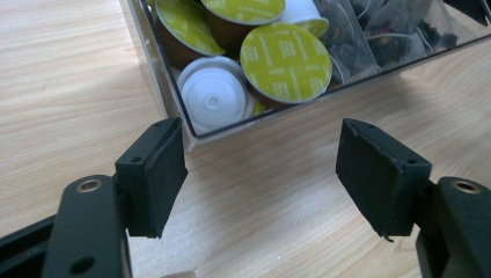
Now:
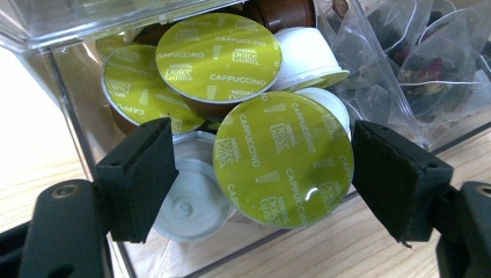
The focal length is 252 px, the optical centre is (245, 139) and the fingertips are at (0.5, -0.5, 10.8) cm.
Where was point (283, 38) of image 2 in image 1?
out of view
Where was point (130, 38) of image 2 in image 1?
out of view
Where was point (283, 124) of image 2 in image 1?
[287, 42]
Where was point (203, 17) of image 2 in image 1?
out of view
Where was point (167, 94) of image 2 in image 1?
[199, 28]
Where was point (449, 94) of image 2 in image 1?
[395, 47]
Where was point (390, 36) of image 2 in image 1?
[357, 9]
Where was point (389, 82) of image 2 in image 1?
[357, 35]
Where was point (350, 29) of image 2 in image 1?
[330, 0]
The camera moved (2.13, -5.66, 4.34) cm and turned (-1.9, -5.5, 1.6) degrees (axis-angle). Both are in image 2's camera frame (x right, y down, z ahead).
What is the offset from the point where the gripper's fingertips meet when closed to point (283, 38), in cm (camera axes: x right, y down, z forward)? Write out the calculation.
Match in image 1: out of view, so can't triangulate
Depth by eye ≈ 12.1 cm
Right of the camera = (x - centre x) * depth / focal length = (283 - 245) * 12.1 / 252 = 1.8 cm
Down from the camera = (y - centre y) * depth / focal length = (38 - 139) * 12.1 / 252 = -4.8 cm
Offset = (right, down, depth) - fingertips = (1.8, -4.8, 12.1) - (0.5, -0.5, 10.8) = (1.3, -4.3, 1.3) cm
Would the fingertips close on that exact spot? no
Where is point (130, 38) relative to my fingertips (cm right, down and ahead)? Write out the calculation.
Match in image 1: out of view, so can't triangulate
Depth by eye ≈ 13.0 cm
Right of the camera = (x - centre x) * depth / focal length = (130 - 245) * 13.0 / 252 = -5.9 cm
Down from the camera = (y - centre y) * depth / focal length = (38 - 139) * 13.0 / 252 = -5.2 cm
Offset = (right, down, depth) - fingertips = (-5.9, -5.2, 13.0) - (0.5, -0.5, 10.8) = (-6.4, -4.7, 2.2) cm
Would the fingertips close on that exact spot? no
